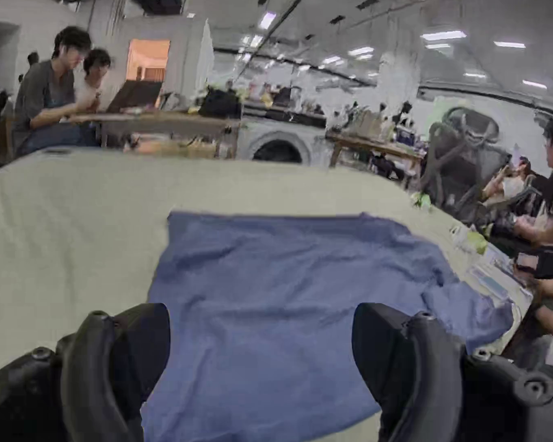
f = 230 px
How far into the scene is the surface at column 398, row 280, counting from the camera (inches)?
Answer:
Roughly 16.8 in.
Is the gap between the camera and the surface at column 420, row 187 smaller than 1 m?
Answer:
Nope
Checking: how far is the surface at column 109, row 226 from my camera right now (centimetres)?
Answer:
The surface at column 109, row 226 sits about 39.1 cm away.
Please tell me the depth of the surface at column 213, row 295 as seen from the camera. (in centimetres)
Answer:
31.6 cm from the camera.
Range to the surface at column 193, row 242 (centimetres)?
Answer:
The depth is 40.6 cm.
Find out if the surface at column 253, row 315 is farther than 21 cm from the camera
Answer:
Yep
